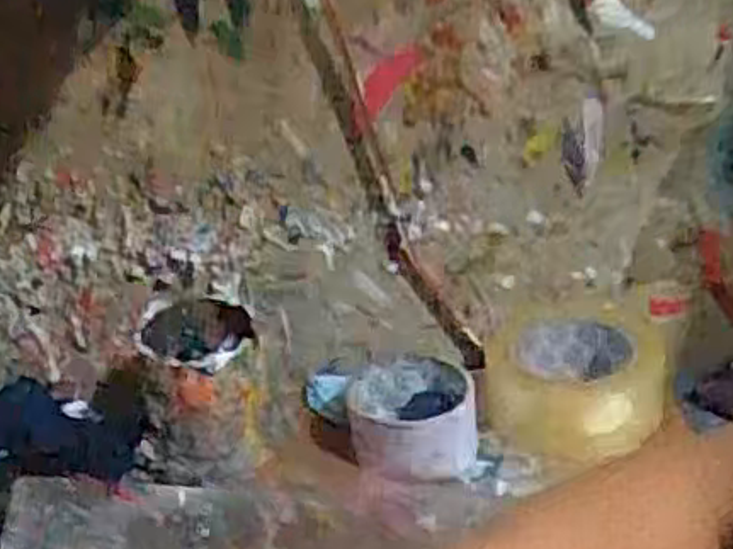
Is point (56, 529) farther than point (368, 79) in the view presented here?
No

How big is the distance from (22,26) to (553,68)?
34.2cm

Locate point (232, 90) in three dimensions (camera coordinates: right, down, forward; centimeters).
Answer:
(-9.3, -12.5, 73.5)

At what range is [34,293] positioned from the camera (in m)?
0.78

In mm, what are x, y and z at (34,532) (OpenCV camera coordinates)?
(-208, 162, 653)

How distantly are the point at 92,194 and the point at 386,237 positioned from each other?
0.685ft

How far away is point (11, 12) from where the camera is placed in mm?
648

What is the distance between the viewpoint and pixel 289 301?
0.79 m

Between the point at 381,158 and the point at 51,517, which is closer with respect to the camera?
the point at 51,517

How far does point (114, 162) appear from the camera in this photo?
0.73 m

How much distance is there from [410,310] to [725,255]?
0.22m

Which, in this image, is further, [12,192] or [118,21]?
[12,192]

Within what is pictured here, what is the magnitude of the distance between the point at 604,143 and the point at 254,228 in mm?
246

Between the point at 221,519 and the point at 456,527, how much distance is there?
0.481 ft

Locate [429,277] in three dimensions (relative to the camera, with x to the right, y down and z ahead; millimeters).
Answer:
(45, 3, 782)

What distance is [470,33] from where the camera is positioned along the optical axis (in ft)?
2.29

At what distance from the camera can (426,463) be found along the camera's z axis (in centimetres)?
68.5

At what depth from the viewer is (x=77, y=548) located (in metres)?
0.65

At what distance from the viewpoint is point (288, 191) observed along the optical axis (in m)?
0.76

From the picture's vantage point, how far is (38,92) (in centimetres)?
69.7
